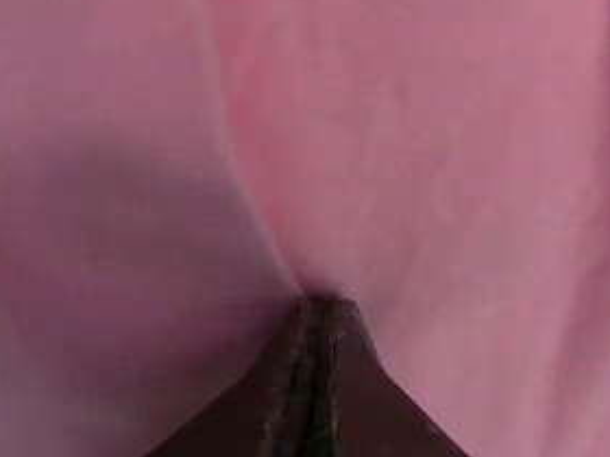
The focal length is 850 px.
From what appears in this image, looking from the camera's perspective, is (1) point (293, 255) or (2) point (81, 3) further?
(1) point (293, 255)

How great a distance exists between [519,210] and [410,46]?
3.8cm

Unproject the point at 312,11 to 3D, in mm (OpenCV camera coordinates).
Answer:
(1, -32, 123)

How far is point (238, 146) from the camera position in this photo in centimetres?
12.7

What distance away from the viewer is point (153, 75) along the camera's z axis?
0.386 ft

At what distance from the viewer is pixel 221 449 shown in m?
0.086

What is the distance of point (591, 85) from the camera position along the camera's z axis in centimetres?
14.2

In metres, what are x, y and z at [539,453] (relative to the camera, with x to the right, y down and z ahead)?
(0.049, 0.047, 0.177)

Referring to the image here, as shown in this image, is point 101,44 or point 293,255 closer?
point 101,44

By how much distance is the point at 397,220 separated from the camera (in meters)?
0.141

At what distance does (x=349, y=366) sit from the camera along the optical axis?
10.9 cm

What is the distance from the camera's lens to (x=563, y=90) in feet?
0.462

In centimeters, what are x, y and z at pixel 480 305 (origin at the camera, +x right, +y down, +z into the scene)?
(3.2, 1.4, 15.5)

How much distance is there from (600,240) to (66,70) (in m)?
0.101

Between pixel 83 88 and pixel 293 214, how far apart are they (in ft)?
0.123

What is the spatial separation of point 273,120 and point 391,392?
0.154 feet

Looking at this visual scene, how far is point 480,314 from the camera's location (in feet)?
0.512

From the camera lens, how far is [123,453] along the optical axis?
0.145 meters

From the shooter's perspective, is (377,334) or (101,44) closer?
(101,44)
